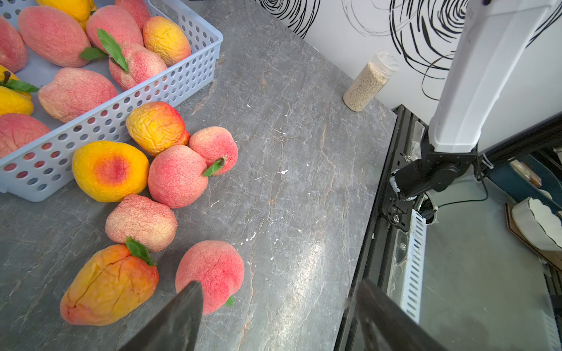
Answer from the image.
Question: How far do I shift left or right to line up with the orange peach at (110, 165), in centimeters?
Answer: 18.3 cm to the left.

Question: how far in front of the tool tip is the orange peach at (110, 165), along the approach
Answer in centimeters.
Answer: Approximately 13.3 cm.

